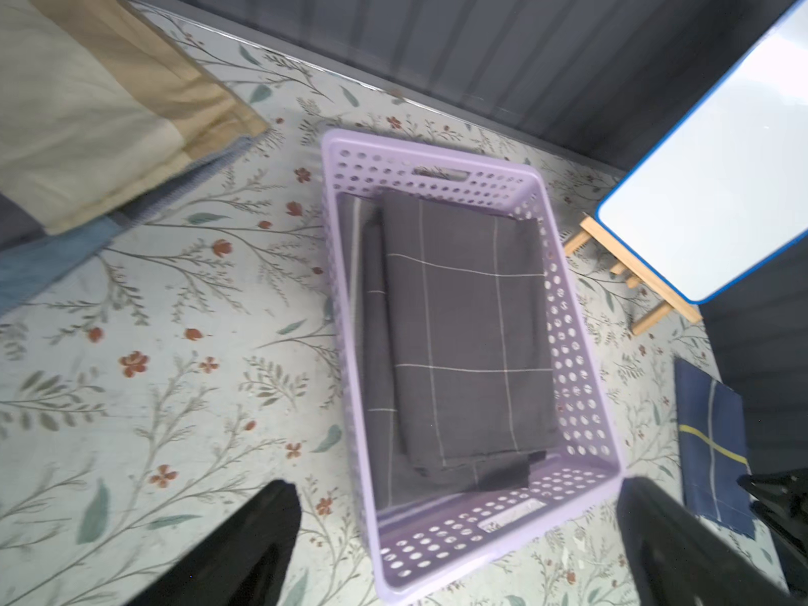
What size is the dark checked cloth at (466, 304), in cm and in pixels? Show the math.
Real span ≈ 23.9 cm
Edge pixels: (458, 207), (479, 460)
Span in pixels = sqrt((479 - 458)^2 + (460 - 207)^2) = 254 px
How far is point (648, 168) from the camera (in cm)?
39.7
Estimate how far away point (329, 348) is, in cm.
31.7
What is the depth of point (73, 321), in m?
0.242
